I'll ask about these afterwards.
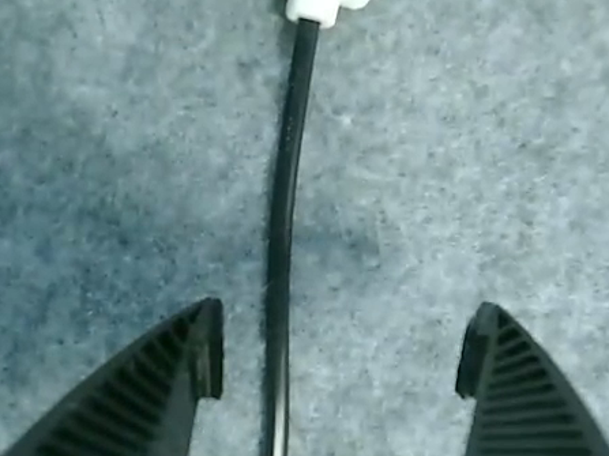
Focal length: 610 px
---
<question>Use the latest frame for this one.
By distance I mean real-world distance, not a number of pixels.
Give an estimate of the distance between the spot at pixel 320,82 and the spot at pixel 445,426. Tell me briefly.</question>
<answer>About 3.5 inches, straight-line.</answer>
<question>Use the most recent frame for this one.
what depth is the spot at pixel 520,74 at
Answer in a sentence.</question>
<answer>Its depth is about 6.1 inches.</answer>
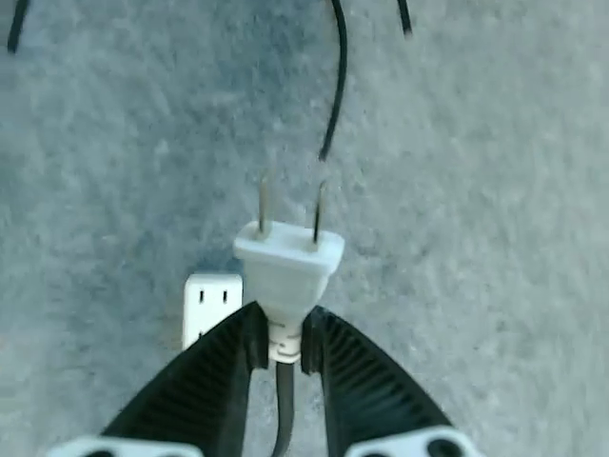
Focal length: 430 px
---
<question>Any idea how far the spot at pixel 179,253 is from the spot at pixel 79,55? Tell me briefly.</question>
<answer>Estimated: 4.5 inches.</answer>
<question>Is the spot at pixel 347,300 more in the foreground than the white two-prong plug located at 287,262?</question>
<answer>No.</answer>
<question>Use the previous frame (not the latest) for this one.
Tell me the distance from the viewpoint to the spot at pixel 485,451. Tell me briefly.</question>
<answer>Estimated at 3.5 inches.</answer>
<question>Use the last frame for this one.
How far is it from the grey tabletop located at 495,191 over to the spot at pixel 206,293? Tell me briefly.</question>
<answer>Somewhere around 7.1 inches.</answer>
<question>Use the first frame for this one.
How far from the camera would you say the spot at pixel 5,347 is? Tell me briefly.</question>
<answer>Estimated at 5.5 inches.</answer>
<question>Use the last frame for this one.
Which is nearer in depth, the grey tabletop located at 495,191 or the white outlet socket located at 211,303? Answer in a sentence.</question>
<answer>That would be the white outlet socket.</answer>
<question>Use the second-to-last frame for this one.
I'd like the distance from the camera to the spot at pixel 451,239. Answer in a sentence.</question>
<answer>The depth is 6.0 inches.</answer>
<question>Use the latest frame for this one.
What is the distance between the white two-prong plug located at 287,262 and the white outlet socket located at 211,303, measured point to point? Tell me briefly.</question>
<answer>roughly 5.0 inches</answer>
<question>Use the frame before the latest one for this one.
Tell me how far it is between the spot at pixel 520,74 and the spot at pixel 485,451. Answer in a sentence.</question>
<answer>I'd say 3.9 inches.</answer>
